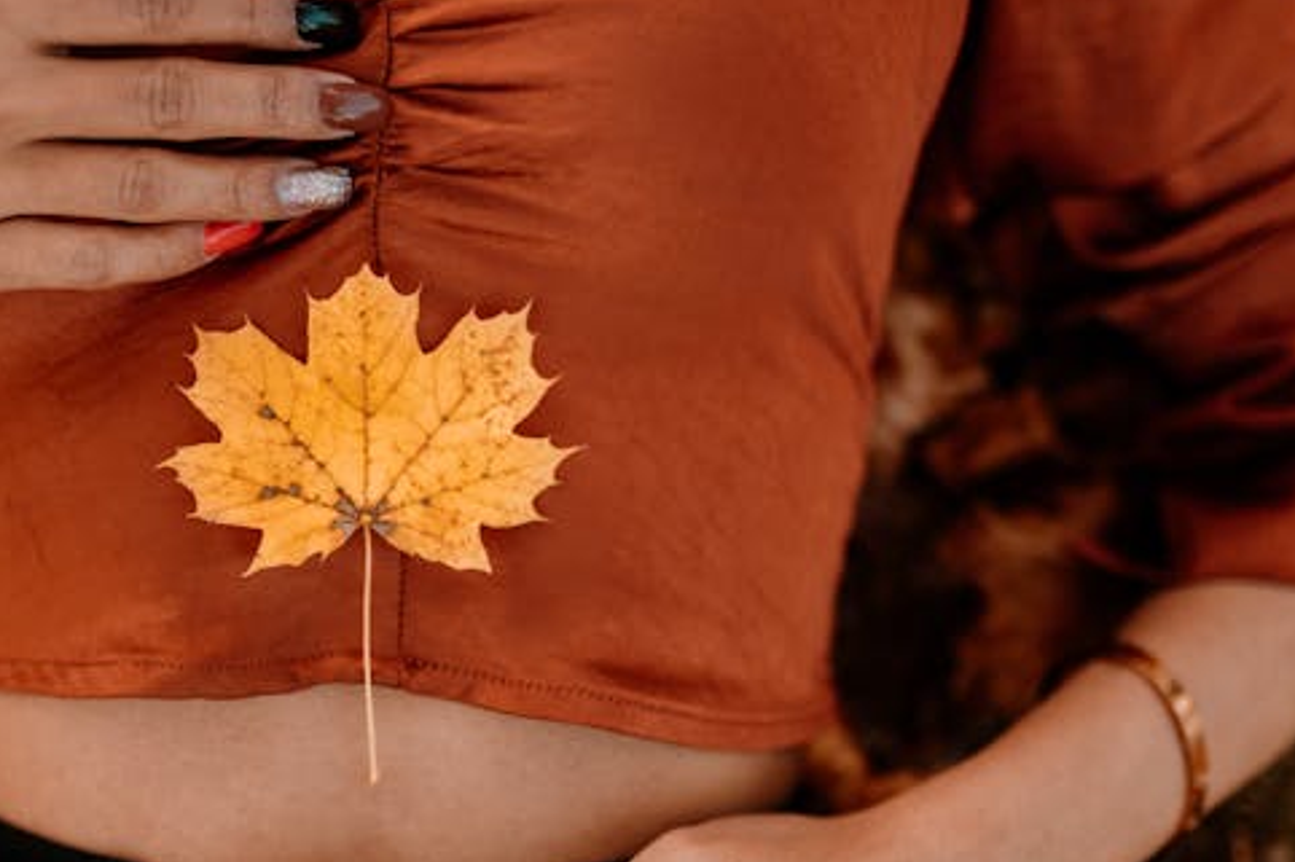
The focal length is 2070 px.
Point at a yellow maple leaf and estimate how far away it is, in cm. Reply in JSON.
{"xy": [369, 439], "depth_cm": 60.5}
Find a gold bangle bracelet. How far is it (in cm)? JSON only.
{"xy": [1180, 723], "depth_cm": 70.5}
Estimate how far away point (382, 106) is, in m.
0.595
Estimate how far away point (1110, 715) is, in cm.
70.1
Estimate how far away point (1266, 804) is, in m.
0.881
